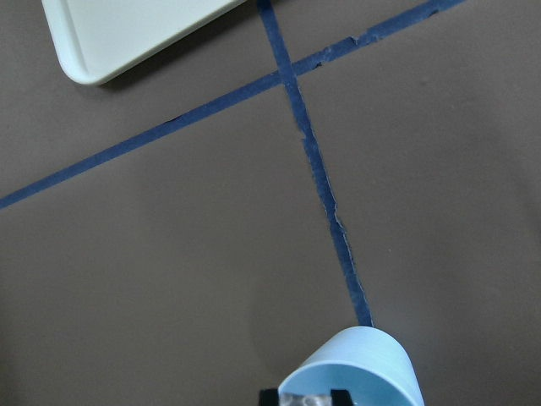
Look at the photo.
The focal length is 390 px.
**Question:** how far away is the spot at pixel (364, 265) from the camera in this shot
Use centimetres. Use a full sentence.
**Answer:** The depth of the spot at pixel (364, 265) is 25.6cm.

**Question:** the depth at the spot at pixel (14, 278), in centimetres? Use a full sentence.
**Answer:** The z-distance from the camera to the spot at pixel (14, 278) is 36.2cm.

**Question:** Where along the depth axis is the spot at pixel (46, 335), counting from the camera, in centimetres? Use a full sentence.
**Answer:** In camera coordinates, the spot at pixel (46, 335) has a depth of 35.0cm.

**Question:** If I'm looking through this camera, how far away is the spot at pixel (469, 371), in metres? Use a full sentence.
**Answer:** Relative to the camera, the spot at pixel (469, 371) sits at a depth of 0.236m.

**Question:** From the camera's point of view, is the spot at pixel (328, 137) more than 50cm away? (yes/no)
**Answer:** no

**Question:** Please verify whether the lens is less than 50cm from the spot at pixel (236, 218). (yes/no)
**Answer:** yes

